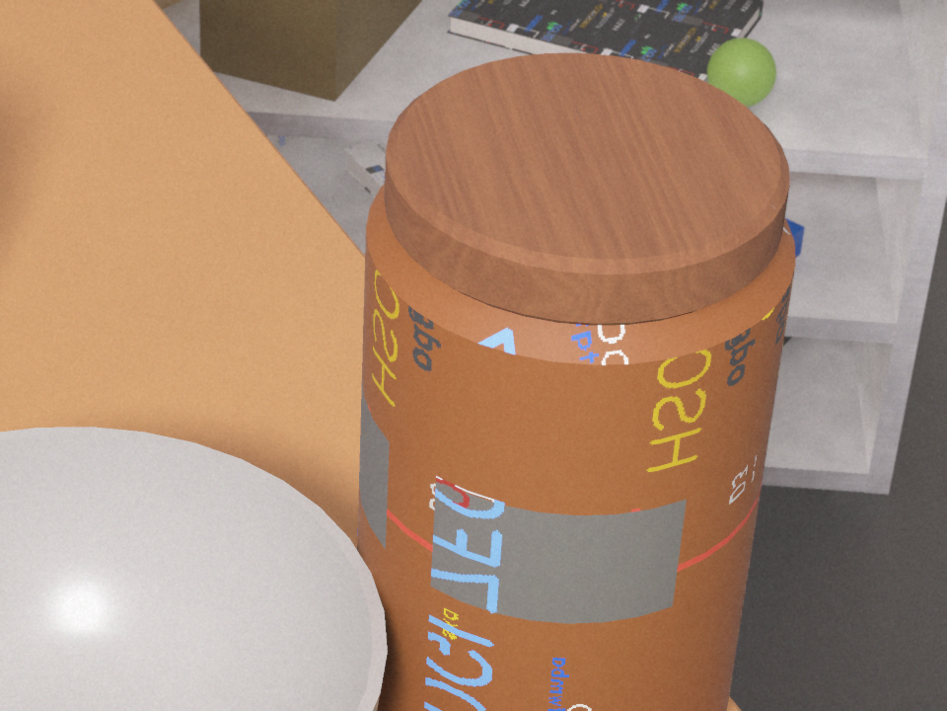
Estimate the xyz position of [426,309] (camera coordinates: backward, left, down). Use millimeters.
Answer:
(-467, 9, -9)

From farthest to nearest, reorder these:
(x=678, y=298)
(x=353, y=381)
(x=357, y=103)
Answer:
(x=357, y=103) → (x=353, y=381) → (x=678, y=298)

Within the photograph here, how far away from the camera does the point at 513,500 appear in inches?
18.88

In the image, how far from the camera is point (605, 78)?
1.647 ft

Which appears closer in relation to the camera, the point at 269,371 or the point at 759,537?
the point at 269,371

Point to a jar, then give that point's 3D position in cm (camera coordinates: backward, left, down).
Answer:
(569, 385), at (-46.1, -1.8, 0.6)

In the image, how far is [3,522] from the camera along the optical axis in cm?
56.1

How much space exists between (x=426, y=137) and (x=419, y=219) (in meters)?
0.024

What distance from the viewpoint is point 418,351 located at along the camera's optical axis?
473 millimetres

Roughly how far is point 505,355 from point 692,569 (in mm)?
70

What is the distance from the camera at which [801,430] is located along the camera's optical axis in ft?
6.103

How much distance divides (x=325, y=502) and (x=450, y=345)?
16.9cm

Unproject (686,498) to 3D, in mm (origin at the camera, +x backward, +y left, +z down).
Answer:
(-485, -42, 28)

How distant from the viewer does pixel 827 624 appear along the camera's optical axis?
171.5cm

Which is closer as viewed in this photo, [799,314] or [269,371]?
[269,371]

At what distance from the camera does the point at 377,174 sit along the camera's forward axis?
1.829m

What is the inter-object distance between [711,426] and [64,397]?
0.775 ft

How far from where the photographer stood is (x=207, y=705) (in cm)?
55.5
